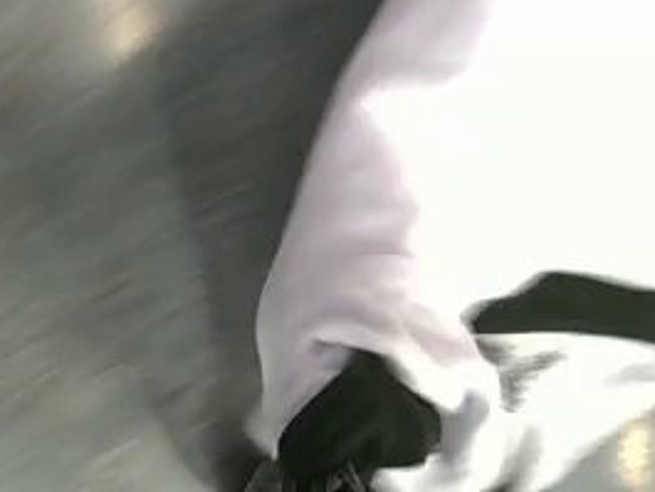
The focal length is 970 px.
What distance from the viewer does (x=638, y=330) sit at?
10.86 inches

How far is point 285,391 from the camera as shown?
0.538 ft

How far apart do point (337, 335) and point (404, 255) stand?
0.02 meters

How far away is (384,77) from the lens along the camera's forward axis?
0.18 meters

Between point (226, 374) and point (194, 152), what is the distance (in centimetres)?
5.4

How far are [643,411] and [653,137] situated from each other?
0.11 m

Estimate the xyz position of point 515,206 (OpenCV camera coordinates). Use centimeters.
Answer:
(3.9, -0.8, 20.7)

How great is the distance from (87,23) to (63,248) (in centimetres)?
4.3

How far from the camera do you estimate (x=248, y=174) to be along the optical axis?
20.3cm

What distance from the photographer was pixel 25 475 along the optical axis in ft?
0.67

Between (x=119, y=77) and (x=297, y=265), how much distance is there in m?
0.05

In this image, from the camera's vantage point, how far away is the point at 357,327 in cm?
16.1

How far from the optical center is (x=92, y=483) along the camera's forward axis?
0.699 feet

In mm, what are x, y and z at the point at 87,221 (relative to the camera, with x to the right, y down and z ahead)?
(-47, -4, 190)

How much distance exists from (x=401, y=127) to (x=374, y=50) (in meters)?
0.01

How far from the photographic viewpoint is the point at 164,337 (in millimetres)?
208

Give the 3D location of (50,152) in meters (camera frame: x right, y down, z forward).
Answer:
(-0.051, -0.017, 0.181)

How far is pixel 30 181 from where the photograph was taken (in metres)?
0.18
